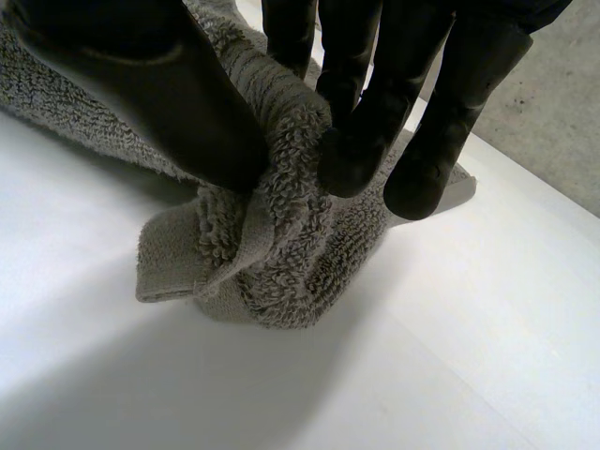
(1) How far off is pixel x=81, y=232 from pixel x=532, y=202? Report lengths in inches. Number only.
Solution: 19.1
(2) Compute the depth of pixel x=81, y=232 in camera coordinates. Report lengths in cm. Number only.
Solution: 14.4
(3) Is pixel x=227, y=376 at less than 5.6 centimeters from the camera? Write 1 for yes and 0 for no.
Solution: 0
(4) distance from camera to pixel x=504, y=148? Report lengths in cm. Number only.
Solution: 60.6
